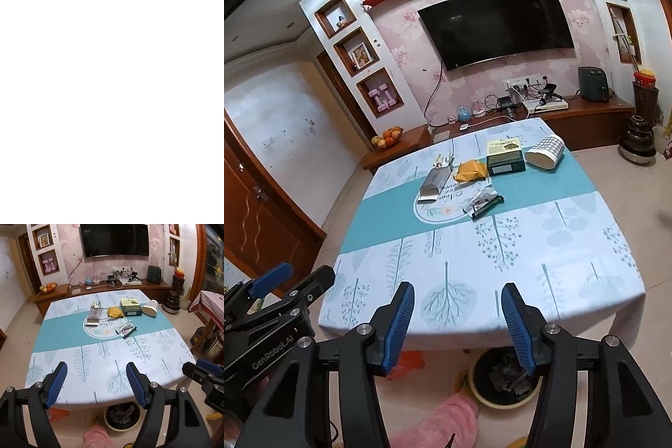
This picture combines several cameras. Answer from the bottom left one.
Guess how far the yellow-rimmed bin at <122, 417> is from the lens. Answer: 63.8 centimetres from the camera.
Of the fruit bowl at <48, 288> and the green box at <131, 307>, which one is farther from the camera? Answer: The fruit bowl is the farther one.
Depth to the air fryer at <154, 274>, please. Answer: That's 153.6 centimetres.
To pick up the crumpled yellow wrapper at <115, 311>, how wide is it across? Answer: Something like 7.4 centimetres.
